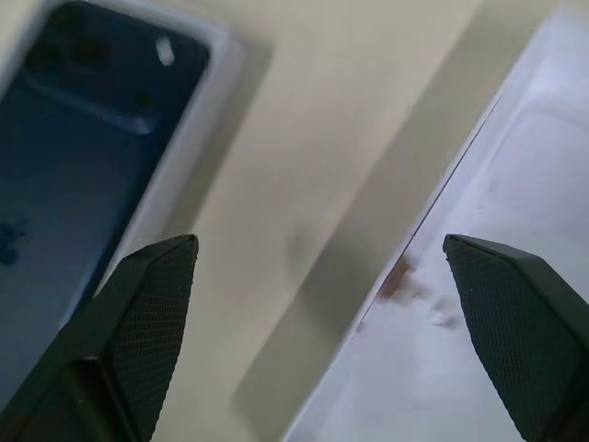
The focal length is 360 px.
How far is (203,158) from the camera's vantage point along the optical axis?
0.159m

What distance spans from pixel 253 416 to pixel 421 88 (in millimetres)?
151

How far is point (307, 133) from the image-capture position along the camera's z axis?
0.157m

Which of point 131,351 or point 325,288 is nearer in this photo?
point 131,351

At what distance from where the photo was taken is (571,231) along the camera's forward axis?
0.452ft

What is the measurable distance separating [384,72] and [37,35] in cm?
14.4

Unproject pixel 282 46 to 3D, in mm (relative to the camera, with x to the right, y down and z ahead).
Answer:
(-3, -78, 161)

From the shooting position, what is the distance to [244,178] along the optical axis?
158 millimetres

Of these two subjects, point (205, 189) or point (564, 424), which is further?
point (205, 189)

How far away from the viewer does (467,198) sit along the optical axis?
144mm

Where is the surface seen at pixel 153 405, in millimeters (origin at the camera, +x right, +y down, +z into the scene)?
(-26, 35, 69)

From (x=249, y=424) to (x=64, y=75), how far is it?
0.157 m

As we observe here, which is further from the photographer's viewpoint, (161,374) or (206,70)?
(206,70)

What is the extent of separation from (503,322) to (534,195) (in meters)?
0.089

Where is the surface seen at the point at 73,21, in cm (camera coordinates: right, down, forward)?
(-8.7, -8.0, 14.4)

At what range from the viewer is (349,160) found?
15.3 cm

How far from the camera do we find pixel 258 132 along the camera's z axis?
0.159m

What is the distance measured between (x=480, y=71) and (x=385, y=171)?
58 millimetres

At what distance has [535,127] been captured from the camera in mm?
144

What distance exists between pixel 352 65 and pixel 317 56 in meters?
0.016

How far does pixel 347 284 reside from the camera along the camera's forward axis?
0.147 m
